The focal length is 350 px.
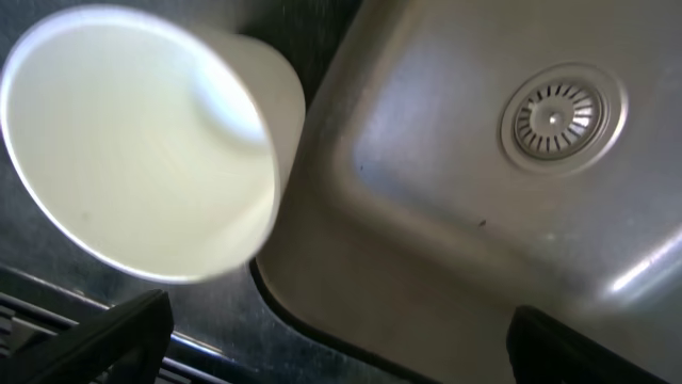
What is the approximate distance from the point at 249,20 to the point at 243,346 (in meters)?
0.206

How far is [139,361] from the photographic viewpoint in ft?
0.276

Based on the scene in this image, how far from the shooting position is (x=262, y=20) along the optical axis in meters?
0.154

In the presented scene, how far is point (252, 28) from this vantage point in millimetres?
156

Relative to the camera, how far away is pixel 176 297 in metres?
0.228

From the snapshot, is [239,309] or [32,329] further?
[32,329]

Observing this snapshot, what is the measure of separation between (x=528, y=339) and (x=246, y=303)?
0.584 ft

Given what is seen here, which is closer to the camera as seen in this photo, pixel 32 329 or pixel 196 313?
pixel 196 313

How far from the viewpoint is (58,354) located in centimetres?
6.5

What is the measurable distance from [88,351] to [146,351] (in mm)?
19

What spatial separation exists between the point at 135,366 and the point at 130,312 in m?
0.014

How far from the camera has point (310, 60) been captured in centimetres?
16.1

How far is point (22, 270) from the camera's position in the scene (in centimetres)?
23.0

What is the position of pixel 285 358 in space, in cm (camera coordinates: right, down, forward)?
(-3.9, 11.6, 24.7)

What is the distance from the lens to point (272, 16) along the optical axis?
15.3 cm

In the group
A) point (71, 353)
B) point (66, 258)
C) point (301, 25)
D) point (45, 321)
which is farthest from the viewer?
point (45, 321)

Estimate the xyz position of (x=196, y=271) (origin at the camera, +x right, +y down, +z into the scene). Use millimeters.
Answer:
(-44, 24, 108)
